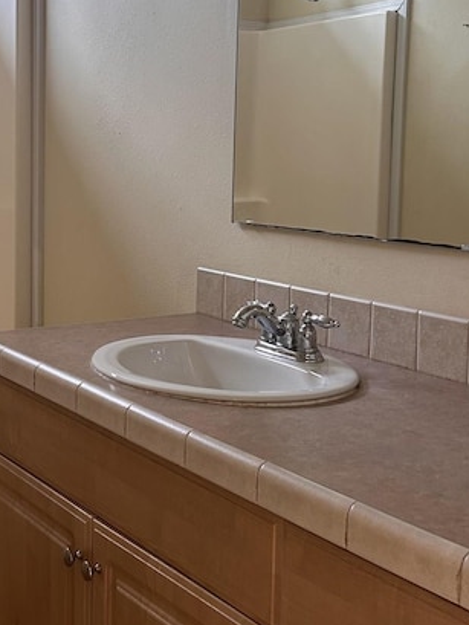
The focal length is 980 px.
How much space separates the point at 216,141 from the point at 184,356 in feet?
1.90

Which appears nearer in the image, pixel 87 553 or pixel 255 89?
pixel 87 553

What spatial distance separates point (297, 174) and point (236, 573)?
3.19ft

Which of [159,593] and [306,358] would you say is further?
[306,358]

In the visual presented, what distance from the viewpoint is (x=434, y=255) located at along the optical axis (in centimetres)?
176

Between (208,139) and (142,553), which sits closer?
(142,553)

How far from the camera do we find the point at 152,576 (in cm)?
145

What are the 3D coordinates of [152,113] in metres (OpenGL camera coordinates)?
(-0.21, 0.50, -2.43)

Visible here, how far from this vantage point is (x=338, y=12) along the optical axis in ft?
6.24

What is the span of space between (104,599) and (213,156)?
1078mm

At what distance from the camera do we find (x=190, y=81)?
2289 mm

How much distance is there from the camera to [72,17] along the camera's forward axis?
8.87ft

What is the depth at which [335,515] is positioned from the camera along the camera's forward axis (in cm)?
109

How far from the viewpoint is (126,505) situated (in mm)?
1504

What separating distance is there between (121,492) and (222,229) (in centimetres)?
87

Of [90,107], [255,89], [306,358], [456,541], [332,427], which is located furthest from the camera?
[90,107]

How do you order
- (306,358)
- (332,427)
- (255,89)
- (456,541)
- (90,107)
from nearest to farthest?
(456,541) < (332,427) < (306,358) < (255,89) < (90,107)

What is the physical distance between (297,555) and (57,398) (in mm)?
601

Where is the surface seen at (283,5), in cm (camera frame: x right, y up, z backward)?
(10, 64, -201)

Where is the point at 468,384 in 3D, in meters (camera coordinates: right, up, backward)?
(0.38, -0.12, -1.68)

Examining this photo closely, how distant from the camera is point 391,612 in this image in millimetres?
1055

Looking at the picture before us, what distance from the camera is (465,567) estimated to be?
96 cm

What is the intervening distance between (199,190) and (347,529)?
4.41 feet
